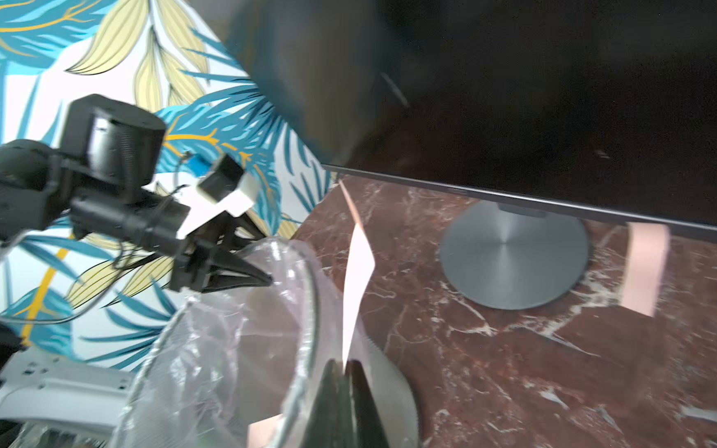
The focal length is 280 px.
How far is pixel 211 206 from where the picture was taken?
25.2cm

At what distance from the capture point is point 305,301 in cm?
21.9

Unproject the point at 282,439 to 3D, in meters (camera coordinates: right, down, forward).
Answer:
(-0.046, 0.120, 0.166)

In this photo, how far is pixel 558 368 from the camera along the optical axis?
1.117 ft

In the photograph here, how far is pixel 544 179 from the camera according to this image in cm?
24.5

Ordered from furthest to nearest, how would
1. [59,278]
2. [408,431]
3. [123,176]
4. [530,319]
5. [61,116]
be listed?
[59,278] → [61,116] → [530,319] → [408,431] → [123,176]

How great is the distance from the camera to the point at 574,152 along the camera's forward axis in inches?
8.20

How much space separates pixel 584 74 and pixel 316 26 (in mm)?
223

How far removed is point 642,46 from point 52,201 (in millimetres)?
426

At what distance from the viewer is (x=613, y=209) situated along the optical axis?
0.744 feet

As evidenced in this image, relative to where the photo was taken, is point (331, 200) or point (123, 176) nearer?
point (123, 176)

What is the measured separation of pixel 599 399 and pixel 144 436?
0.457m

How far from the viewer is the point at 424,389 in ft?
1.305

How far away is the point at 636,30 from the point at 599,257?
0.334 metres

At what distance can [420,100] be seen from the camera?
259 mm

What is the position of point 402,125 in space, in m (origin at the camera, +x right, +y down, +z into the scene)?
(0.048, -0.102, 0.306)

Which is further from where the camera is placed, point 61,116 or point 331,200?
point 331,200

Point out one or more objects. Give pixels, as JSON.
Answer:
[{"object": "pink sticky note", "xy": [357, 288]}]
